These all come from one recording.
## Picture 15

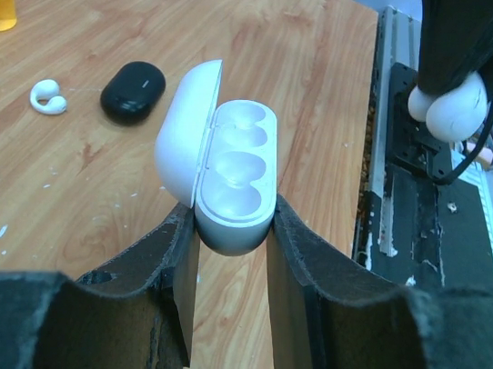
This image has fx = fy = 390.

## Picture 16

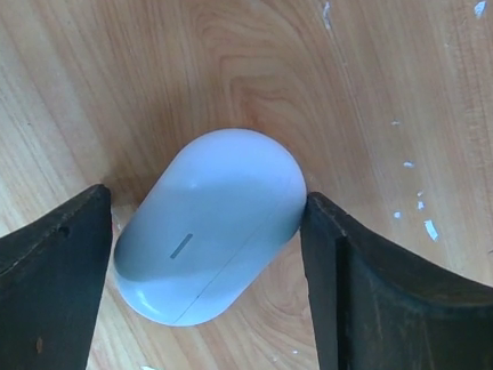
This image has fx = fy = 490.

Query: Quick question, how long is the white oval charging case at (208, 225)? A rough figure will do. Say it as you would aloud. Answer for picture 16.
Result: sixty-one millimetres
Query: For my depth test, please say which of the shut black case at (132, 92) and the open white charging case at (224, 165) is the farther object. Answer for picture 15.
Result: the shut black case
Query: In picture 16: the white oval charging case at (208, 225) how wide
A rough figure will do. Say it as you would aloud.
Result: thirty-nine millimetres
